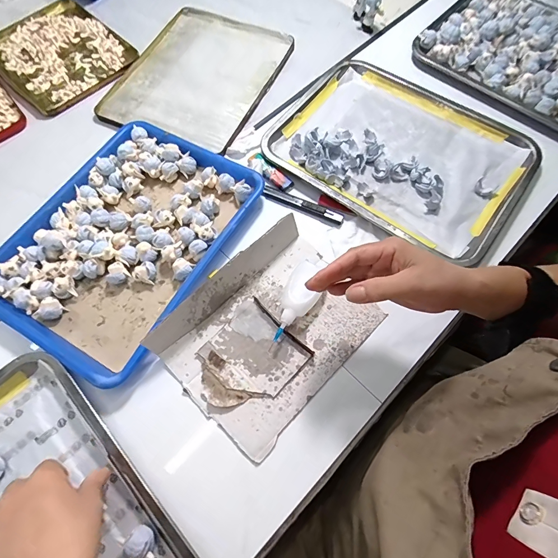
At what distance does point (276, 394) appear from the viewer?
383 mm

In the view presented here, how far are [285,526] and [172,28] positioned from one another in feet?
2.553

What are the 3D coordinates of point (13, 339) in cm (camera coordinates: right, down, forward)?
(-32.0, 7.3, 41.5)

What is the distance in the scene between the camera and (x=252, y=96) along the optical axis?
1.811ft

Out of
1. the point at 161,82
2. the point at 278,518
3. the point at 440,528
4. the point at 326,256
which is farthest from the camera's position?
the point at 161,82

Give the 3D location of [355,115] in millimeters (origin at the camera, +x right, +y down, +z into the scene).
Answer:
(118, -251, 525)

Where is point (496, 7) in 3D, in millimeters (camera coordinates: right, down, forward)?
(315, -392, 492)

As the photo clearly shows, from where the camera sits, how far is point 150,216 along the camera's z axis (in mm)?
462

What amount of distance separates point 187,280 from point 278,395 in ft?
0.567

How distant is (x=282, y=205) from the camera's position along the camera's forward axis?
486mm

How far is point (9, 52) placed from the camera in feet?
1.971

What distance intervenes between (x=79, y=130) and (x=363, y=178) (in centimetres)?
44.5

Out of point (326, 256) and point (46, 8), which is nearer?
point (326, 256)

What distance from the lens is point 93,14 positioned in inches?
24.71

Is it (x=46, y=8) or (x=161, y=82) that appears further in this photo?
(x=46, y=8)

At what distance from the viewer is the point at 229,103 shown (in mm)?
551

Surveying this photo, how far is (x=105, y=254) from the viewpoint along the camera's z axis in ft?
1.408

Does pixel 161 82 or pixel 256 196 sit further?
pixel 161 82

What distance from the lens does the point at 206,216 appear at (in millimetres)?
465

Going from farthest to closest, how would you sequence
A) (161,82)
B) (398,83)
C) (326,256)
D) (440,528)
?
(161,82) → (398,83) → (326,256) → (440,528)

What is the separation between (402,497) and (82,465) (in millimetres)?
318

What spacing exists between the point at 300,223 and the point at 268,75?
275 mm

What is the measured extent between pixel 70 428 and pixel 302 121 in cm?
50.8
